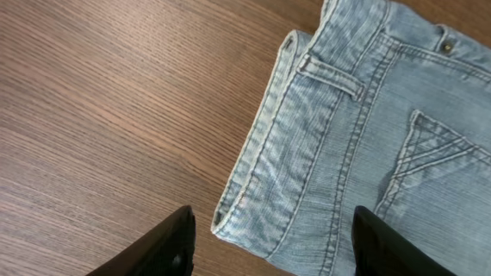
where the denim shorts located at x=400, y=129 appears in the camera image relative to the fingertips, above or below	above
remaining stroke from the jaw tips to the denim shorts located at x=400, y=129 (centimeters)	11
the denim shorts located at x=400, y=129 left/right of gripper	right
